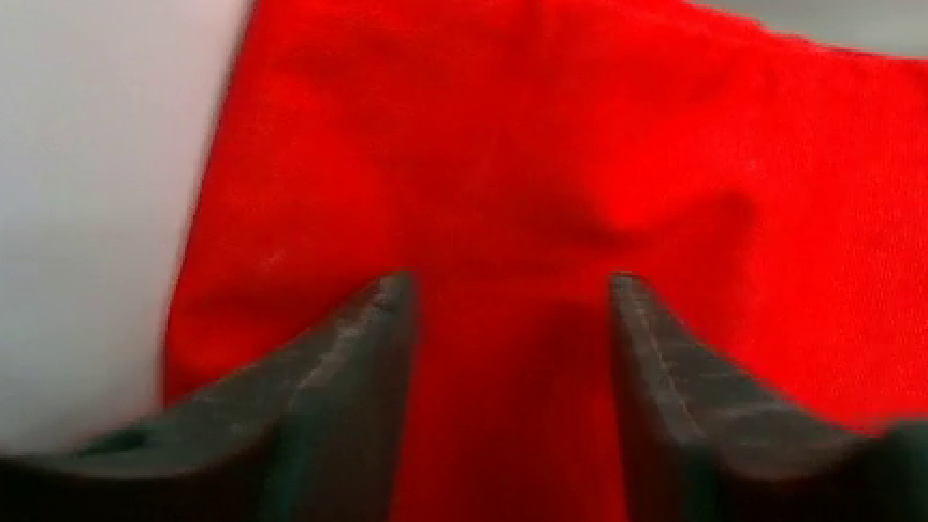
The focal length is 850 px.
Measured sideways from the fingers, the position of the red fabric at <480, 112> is 5 millimetres to the left.
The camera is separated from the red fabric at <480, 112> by 155 millimetres.
